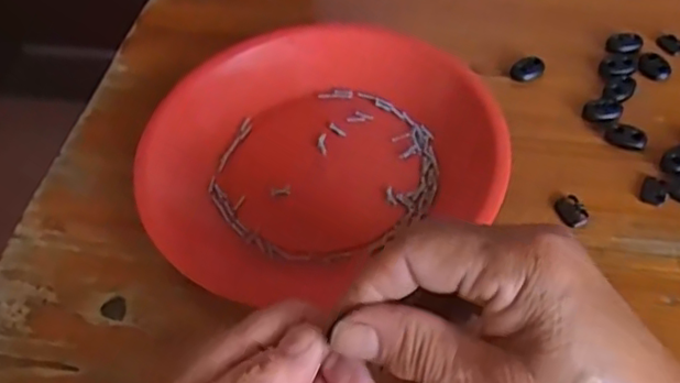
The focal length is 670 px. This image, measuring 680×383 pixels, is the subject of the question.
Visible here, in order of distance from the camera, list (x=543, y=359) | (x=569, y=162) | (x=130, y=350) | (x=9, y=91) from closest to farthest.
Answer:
(x=543, y=359) → (x=130, y=350) → (x=569, y=162) → (x=9, y=91)

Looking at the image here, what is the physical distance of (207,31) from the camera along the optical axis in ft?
1.50

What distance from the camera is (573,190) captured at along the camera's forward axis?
1.181 ft

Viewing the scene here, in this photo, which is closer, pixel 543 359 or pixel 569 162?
pixel 543 359

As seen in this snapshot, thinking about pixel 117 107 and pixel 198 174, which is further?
pixel 117 107

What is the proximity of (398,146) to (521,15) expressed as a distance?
14.2 centimetres

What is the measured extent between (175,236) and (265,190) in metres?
0.06

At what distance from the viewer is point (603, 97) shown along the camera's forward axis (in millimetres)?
394

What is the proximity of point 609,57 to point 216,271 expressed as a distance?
26.8 cm

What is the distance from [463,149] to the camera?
367 millimetres

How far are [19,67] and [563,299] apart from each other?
1.74 meters

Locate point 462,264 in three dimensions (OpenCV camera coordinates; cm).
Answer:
(4.0, 2.4, 21.5)

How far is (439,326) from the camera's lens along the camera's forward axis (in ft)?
0.73

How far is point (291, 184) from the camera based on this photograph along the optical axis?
0.37m

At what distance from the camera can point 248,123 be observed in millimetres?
403

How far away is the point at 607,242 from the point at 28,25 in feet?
5.35

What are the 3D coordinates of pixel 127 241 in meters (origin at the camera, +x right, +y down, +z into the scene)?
(-0.113, 0.027, 0.355)

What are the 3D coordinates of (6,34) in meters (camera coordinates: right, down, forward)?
(-0.805, -0.378, 1.609)

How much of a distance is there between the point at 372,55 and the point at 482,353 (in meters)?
0.24

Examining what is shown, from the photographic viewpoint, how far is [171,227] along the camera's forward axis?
343 millimetres

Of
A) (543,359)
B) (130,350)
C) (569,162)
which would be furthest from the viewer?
(569,162)

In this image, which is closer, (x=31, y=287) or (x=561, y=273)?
(x=561, y=273)

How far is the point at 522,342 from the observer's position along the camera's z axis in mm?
204
